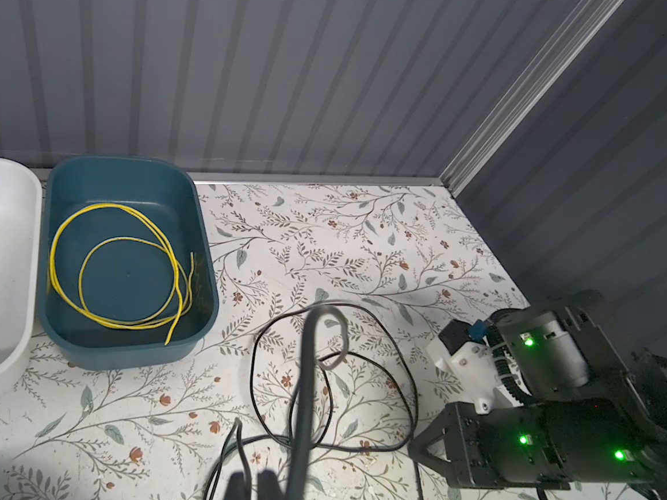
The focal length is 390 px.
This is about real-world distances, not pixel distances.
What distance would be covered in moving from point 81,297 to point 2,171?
6.07 inches

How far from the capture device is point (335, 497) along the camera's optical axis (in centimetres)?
38.1

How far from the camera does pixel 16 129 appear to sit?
42.4cm

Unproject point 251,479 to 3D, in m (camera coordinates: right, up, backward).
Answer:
(-0.079, -0.205, -0.352)

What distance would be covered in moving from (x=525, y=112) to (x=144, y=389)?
77.0cm

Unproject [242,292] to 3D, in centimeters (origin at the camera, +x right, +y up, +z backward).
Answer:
(-11.7, -5.0, -47.6)

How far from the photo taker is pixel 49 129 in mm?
443

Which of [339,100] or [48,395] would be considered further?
[339,100]

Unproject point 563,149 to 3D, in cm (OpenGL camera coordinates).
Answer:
(36.7, 15.3, -75.3)

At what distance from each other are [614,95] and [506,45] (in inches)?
6.63

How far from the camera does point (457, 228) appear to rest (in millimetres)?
779

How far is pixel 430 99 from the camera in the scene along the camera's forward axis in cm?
71.6

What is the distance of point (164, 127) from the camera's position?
1.706 feet

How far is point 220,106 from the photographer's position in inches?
21.19

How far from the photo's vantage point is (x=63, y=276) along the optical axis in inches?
14.63

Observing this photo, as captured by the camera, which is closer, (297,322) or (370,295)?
(297,322)

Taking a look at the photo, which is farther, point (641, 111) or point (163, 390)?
point (641, 111)

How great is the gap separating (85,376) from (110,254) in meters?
0.14

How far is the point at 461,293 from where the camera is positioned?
0.66 m

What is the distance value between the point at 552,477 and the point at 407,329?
0.25m

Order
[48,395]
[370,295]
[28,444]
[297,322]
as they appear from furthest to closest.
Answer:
1. [370,295]
2. [297,322]
3. [48,395]
4. [28,444]

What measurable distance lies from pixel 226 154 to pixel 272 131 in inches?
3.20

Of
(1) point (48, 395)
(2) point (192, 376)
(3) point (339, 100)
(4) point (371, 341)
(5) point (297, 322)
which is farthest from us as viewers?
(3) point (339, 100)
